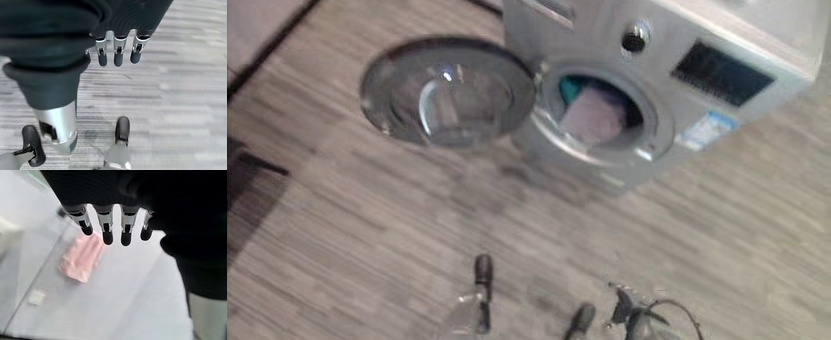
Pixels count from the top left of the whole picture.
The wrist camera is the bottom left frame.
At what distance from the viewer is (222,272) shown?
0.071 meters

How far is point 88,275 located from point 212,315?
0.805m

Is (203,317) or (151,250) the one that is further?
(151,250)

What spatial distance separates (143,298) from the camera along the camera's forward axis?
3.264ft

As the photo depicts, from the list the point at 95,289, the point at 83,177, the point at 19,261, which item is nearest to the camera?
the point at 83,177

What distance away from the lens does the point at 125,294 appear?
99.0 centimetres

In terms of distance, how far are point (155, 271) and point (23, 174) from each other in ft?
3.231

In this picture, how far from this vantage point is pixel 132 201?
0.304 feet

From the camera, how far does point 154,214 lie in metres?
0.070

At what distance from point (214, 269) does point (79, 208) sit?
0.110m

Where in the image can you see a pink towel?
[80, 257]

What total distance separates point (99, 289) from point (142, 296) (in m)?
0.339

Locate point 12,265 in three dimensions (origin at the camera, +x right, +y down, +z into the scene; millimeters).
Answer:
(-504, 53, 698)

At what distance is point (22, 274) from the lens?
0.722 metres

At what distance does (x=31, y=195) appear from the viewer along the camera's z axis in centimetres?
67.1

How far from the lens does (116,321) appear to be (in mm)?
1012

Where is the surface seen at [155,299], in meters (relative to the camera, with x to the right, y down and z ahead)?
(0.300, 0.313, 0.926)

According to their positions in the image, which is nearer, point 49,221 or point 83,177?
point 83,177
